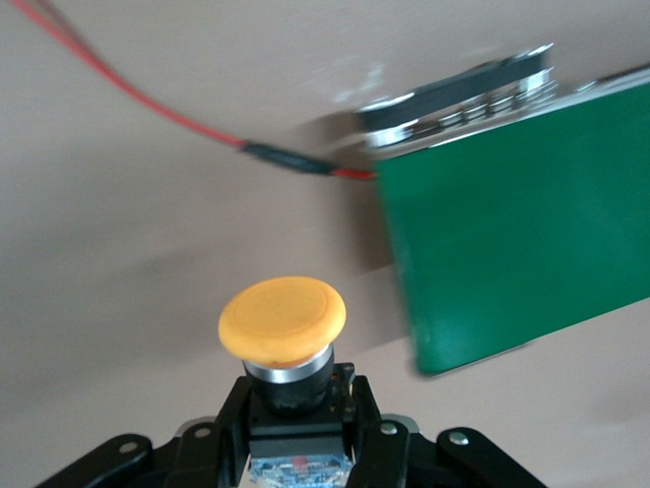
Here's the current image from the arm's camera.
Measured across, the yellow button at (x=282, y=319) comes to 4 cm.
